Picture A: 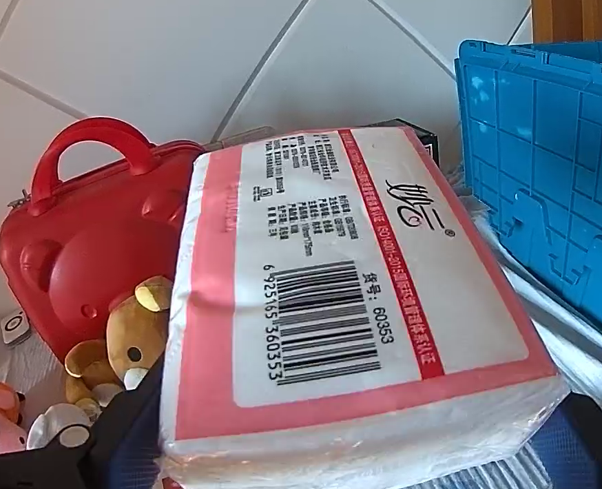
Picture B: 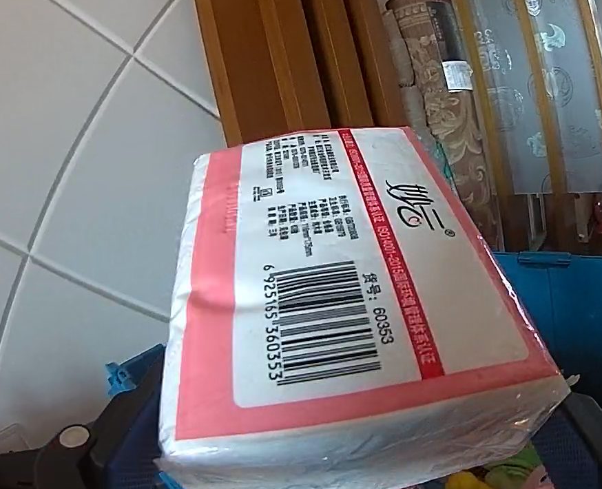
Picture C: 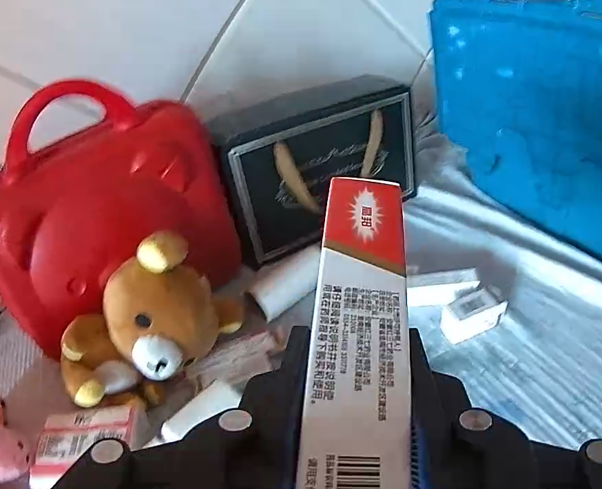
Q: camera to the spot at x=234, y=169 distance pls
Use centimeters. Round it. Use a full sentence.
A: Judging by eye, the spot at x=234, y=169 is 47 cm from the camera.
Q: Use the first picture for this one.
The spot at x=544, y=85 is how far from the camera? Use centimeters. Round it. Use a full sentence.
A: Along the camera's viewing axis, the spot at x=544, y=85 is 33 cm out.
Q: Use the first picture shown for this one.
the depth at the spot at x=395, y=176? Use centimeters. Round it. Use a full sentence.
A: The depth of the spot at x=395, y=176 is 13 cm.
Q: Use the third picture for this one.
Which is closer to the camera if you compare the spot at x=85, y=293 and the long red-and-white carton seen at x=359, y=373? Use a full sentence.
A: Comparing the spot at x=85, y=293 with the long red-and-white carton seen at x=359, y=373, the nearer to the camera is the long red-and-white carton seen at x=359, y=373.
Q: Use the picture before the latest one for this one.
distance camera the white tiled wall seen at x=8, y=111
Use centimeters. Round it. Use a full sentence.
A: The distance between the lens and the white tiled wall seen at x=8, y=111 is 58 cm.
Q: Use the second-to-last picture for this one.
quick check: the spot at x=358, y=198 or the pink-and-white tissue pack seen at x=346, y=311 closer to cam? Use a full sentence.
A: Of the spot at x=358, y=198 and the pink-and-white tissue pack seen at x=346, y=311, the camera is closer to the pink-and-white tissue pack seen at x=346, y=311.
